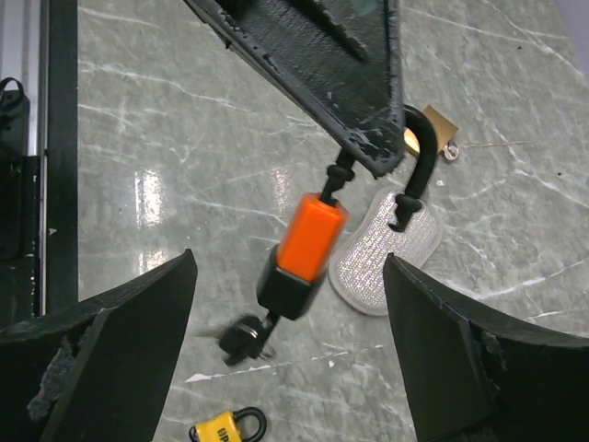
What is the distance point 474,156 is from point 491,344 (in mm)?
468

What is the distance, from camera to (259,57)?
109mm

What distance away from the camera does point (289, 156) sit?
1.463ft

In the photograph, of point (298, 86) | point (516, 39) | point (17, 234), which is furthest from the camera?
point (516, 39)

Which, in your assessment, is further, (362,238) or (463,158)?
(463,158)

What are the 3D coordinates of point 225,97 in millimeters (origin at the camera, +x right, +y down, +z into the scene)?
(-96, -154, 457)

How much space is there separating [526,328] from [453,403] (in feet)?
0.075

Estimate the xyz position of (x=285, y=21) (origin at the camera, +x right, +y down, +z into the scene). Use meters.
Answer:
(-0.005, -0.060, 0.109)

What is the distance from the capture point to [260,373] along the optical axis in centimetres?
37.7

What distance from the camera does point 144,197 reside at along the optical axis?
412 mm

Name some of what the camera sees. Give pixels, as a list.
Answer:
- black key (244, 336)
- brass lock (440, 129)

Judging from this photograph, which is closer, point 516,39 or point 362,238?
point 362,238

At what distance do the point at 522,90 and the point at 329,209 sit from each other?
52.7 cm

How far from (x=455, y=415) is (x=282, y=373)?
0.328m

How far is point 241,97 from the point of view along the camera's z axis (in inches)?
18.10

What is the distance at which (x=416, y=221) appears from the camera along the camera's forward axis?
1.391 feet

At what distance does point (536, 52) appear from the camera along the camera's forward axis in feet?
1.756

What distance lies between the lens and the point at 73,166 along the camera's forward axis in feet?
1.367
